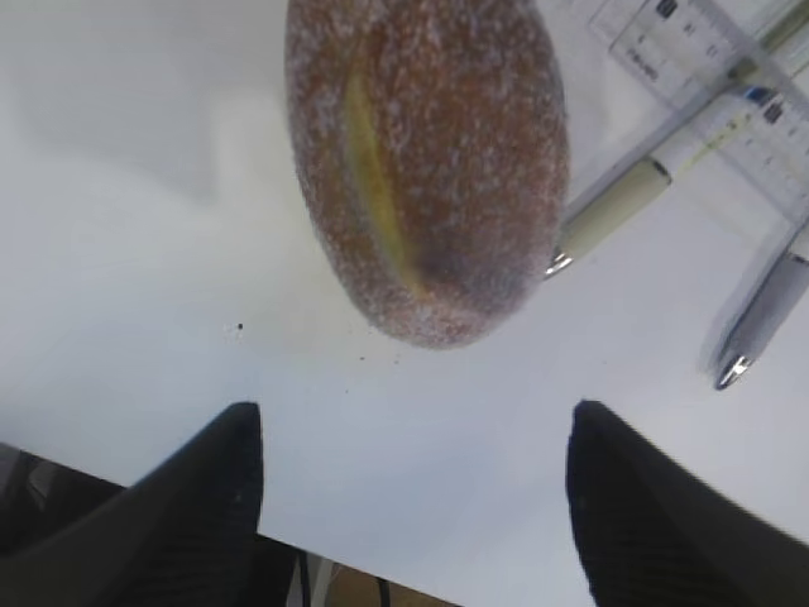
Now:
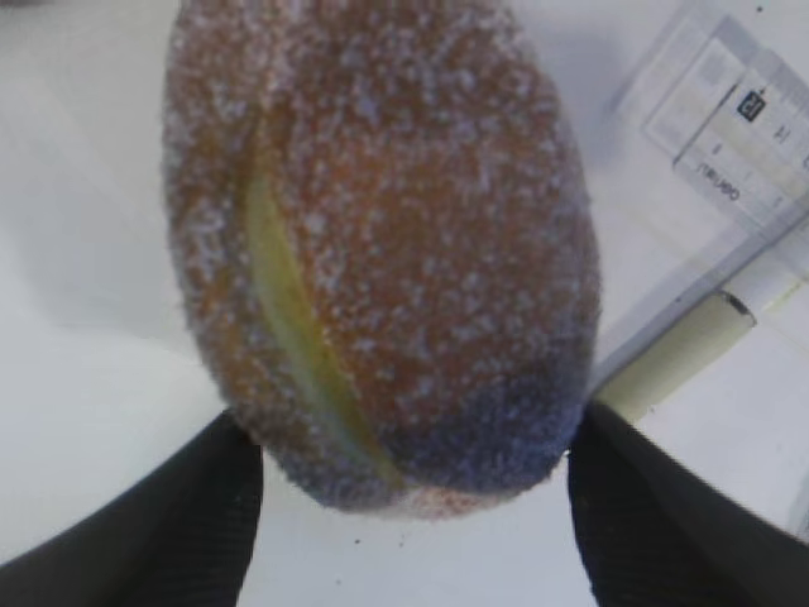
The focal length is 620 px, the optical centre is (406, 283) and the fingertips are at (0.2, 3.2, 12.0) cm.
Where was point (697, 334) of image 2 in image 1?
[627, 190]
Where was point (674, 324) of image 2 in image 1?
[611, 185]
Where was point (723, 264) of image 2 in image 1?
[650, 137]
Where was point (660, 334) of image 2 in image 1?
[600, 191]
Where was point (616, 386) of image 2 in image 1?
[567, 234]
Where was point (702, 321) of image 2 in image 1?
[631, 182]
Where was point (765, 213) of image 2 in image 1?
[677, 90]
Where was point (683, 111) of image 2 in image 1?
[616, 14]
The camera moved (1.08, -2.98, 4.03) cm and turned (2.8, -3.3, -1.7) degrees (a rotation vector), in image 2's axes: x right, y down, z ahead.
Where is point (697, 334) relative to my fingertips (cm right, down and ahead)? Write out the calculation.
Match in image 1: (627, 190)
Lens distortion: small
With the camera's turn undone = (627, 190) rotated by (-2.8, 3.3, 1.7) degrees = (669, 226)
Parallax in y = 226 − 334 = -108 px
Pixels from centre = 226 − 283 = -57 px
Depth = (focal length × move down − pixels from centre × move ahead) ÷ parallax = (620 × (-2.98) − (-57) × 4.03) ÷ (-108) = (-1847.6 − (-229.71)) ÷ (-108) = -1617.89 ÷ (-108) = 15.0 cm
Right of the camera = (x − centre x) × depth ÷ focal length = (697 − 406) × 15.0 ÷ 620 = 7.0 cm
Down from the camera = (y − centre y) × depth ÷ focal length = (334 − 283) × 15.0 ÷ 620 = 1.2 cm
Offset = (right, down, depth) − fingertips = (7.0, 1.2, 15.0) − (0.2, 3.2, 12.0) = (6.8, -2.0, 3.0) cm
Would closing now pinch that exact spot? no
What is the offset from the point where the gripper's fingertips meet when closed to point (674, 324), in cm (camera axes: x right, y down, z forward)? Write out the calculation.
Match in image 1: (611, 185)
Lens distortion: small
With the camera's turn undone = (611, 185) rotated by (-2.8, 3.3, 1.7) degrees = (652, 221)
Parallax in y = 221 − 324 = -103 px
Pixels from centre = 221 − 283 = -62 px
Depth = (focal length × move down − pixels from centre × move ahead) ÷ parallax = (620 × (-2.98) − (-62) × 4.03) ÷ (-103) = (-1847.6 − (-249.86)) ÷ (-103) = -1597.74 ÷ (-103) = 15.5 cm
Right of the camera = (x − centre x) × depth ÷ focal length = (674 − 406) × 15.5 ÷ 620 = 6.7 cm
Down from the camera = (y − centre y) × depth ÷ focal length = (324 − 283) × 15.5 ÷ 620 = 1.0 cm
Offset = (right, down, depth) − fingertips = (6.7, 1.0, 15.5) − (0.2, 3.2, 12.0) = (6.5, -2.2, 3.5) cm
Would closing now pinch that exact spot? no
